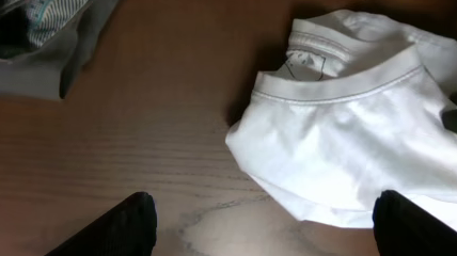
[request] Quick check: fingertips to the white cloth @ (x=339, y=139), along the approach axis, how far? A rough figure will do. Spell it out.
[reply] fifteen centimetres
[request] Is the white cloth on the gripper's right or left side?
[reply] right
